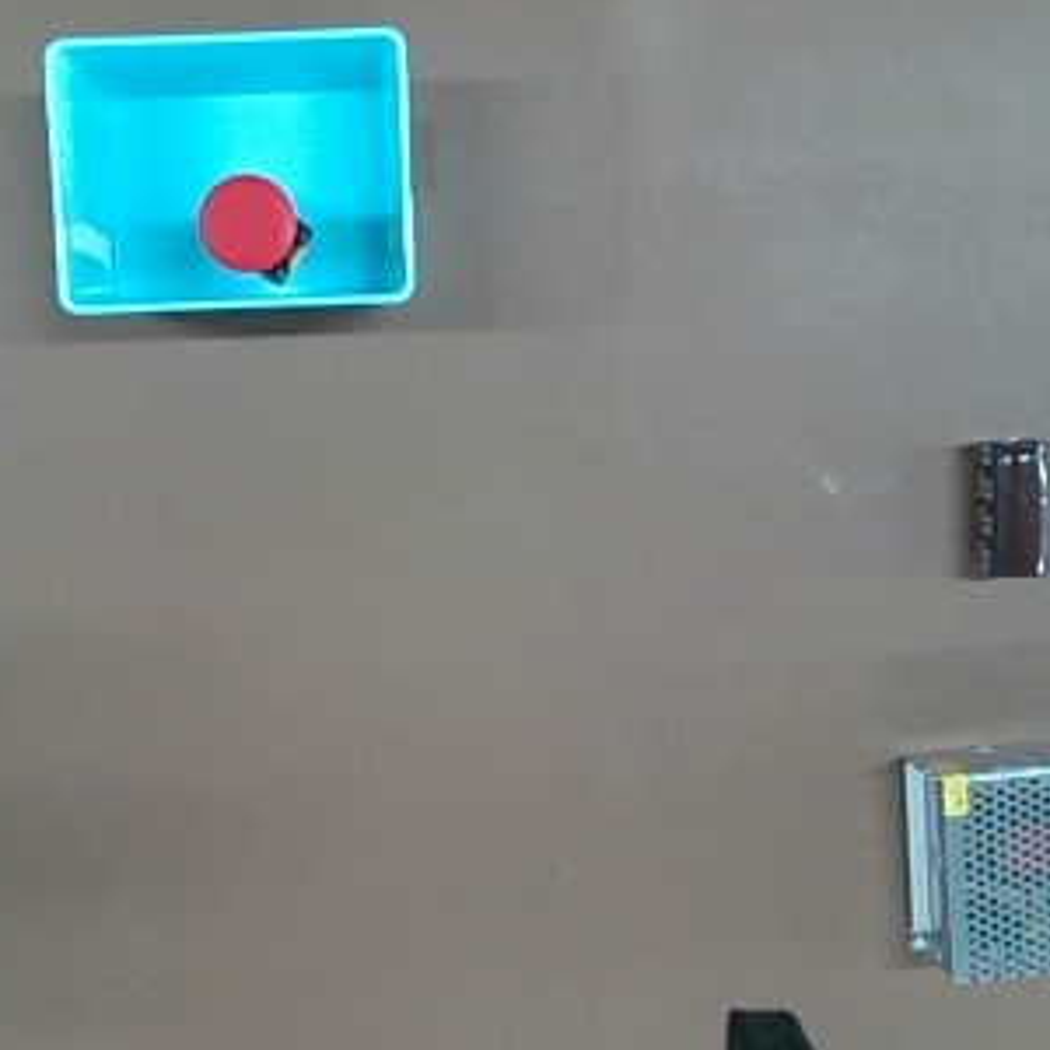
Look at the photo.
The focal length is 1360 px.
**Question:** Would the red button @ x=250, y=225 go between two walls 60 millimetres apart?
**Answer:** yes

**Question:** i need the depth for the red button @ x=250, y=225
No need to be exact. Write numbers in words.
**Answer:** five hundred thirty-nine millimetres

